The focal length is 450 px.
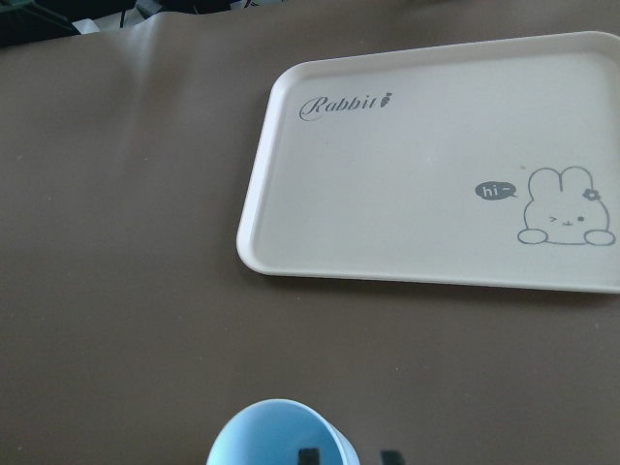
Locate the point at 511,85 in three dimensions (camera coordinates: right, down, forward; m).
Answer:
(0.167, -0.121, 0.373)

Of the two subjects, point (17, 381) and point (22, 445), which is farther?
point (17, 381)

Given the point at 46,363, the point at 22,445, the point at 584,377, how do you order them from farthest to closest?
the point at 46,363
the point at 22,445
the point at 584,377

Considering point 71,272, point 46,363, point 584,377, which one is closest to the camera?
point 584,377

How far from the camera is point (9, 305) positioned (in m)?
0.44

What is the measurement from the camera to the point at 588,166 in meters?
0.33

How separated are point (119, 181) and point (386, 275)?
301 mm

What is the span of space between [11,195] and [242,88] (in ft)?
0.96

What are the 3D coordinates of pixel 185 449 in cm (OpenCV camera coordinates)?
(-9.1, 15.9, 32.6)

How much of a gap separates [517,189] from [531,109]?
74 millimetres

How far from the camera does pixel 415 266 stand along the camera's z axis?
1.090 ft

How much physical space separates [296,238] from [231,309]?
7.9 cm

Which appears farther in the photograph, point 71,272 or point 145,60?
point 145,60

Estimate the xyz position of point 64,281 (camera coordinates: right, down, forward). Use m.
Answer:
(-0.237, 0.048, 0.430)

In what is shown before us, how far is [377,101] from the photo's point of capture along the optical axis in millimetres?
408

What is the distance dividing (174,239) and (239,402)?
0.16m

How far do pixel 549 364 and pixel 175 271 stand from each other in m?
0.30

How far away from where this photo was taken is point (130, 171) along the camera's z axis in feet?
1.53

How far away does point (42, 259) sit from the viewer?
45.1 centimetres

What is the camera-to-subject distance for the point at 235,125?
45.0cm

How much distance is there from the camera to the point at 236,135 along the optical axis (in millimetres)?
444

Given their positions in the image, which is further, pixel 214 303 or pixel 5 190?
pixel 5 190

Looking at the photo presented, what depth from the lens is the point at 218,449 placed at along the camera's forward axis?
0.24m
